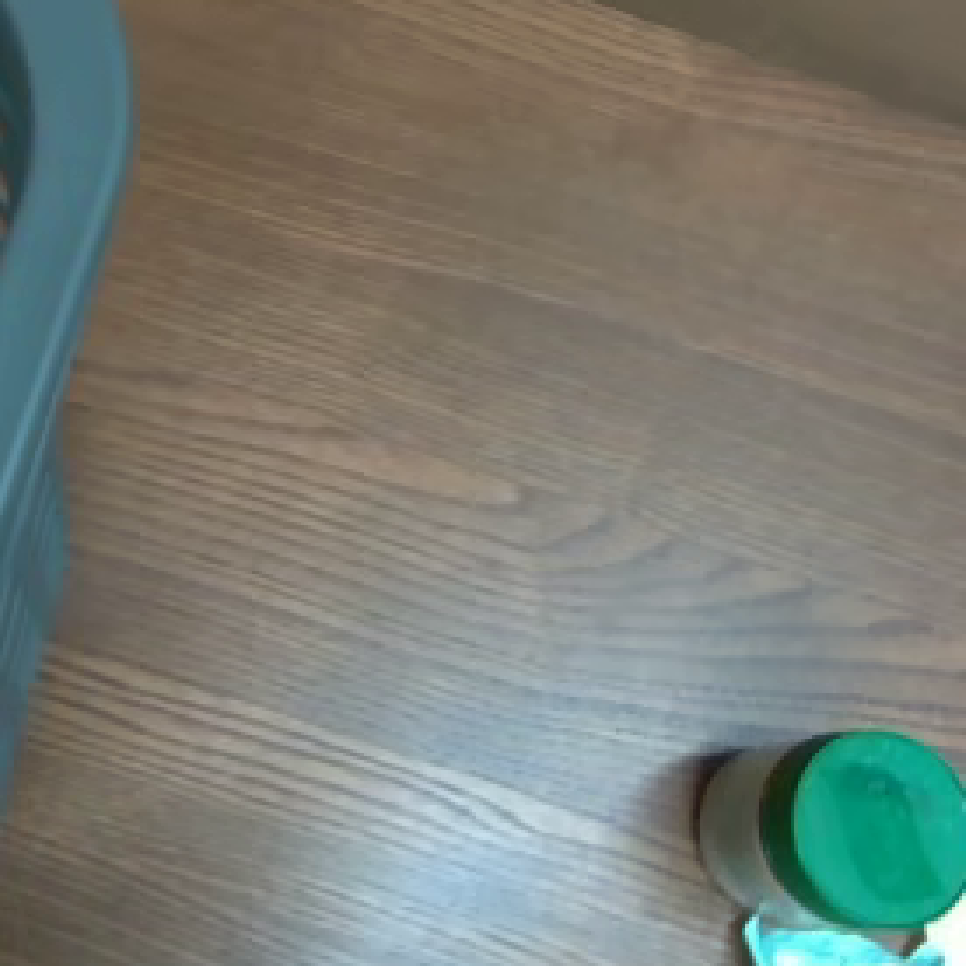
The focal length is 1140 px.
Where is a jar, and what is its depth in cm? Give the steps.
Location: (834, 813)
Opposite edges: (838, 736), (838, 925)
Apparent size = 925 − 736 = 189 px
True size ≈ 6.1 cm
Depth = focal length × true size / apparent size = 1140 × 6.1 / 189 = 36.8 cm
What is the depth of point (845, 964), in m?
0.426
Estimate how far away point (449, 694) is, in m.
0.458
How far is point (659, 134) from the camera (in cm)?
53.9
